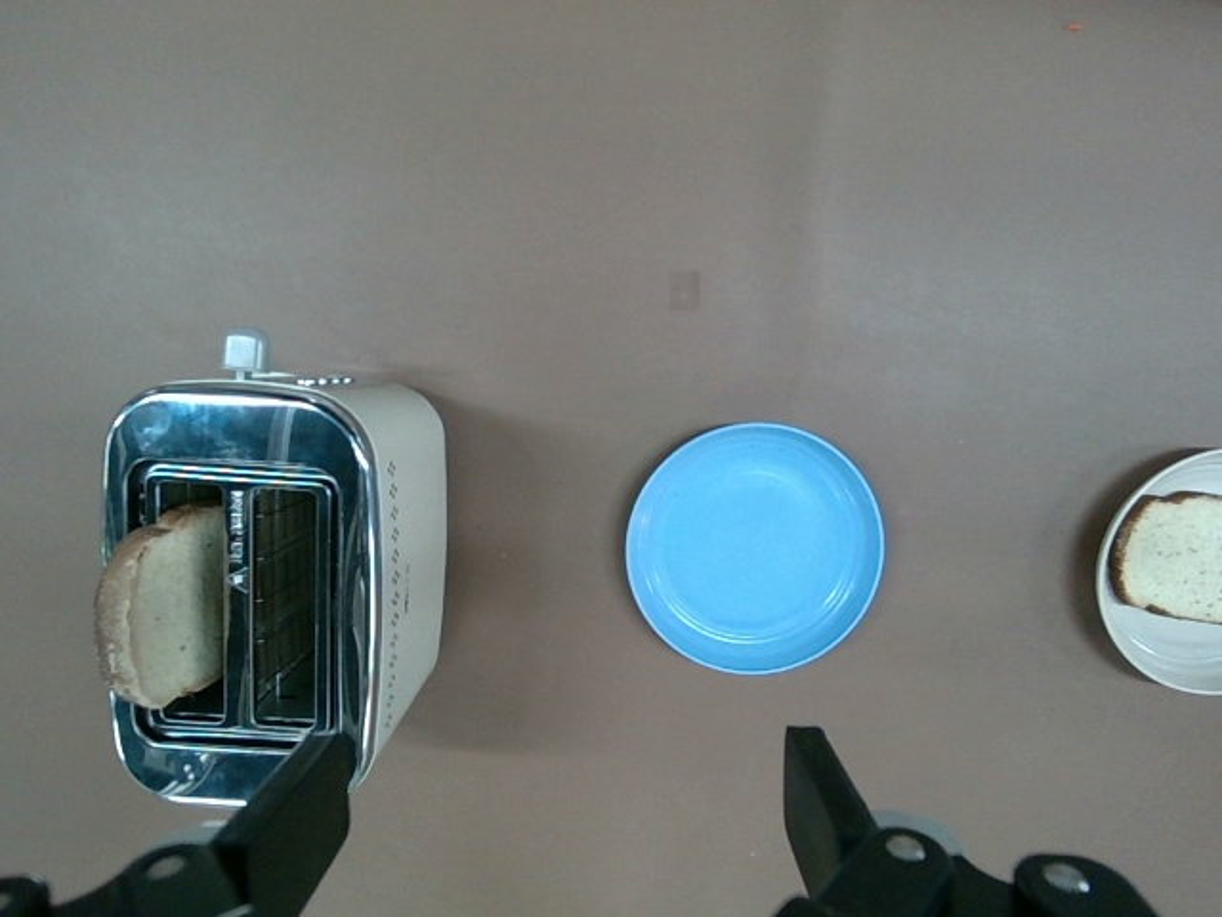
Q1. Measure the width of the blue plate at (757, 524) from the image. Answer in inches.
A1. About 7.8in.

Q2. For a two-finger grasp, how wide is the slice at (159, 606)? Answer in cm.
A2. About 7.0cm.

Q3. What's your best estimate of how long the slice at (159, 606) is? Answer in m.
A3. About 0.102m.

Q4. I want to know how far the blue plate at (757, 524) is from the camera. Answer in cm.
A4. About 58.4cm.

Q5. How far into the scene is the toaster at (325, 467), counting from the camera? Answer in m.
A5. About 0.399m.

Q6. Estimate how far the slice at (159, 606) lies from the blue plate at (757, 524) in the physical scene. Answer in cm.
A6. About 40.4cm.

